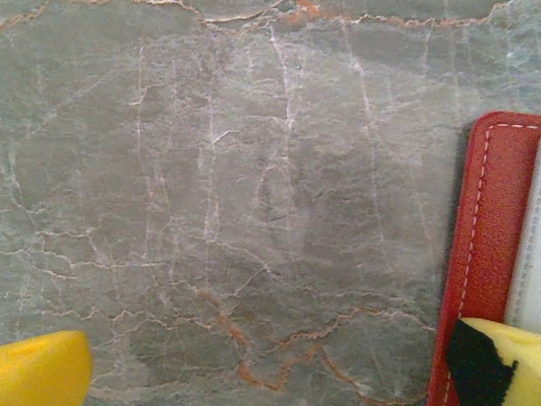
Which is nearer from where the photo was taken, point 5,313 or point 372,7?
point 372,7

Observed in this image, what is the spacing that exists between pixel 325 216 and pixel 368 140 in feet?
0.074

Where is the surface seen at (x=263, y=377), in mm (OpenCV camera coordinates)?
(-2, 48, 106)

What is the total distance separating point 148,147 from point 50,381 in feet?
0.205

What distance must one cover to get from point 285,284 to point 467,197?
0.051 meters

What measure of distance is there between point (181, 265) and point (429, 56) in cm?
8.6

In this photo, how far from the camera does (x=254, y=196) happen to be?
0.106 m

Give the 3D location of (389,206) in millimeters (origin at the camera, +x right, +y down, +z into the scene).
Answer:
(30, 1, 100)

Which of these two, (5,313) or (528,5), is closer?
(528,5)

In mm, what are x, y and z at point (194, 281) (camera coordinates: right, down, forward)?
(-22, 22, 109)

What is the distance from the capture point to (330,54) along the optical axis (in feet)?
0.332

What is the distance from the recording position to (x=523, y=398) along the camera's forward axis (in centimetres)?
6.9

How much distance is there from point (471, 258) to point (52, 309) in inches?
4.72

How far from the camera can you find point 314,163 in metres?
0.103

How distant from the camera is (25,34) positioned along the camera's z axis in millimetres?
117

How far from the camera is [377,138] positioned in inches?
3.93

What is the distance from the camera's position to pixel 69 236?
0.116 m

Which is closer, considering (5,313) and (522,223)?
(522,223)

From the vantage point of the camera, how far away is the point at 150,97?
11.0 cm

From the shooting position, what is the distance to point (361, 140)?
10.0cm

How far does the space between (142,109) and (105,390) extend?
0.084m
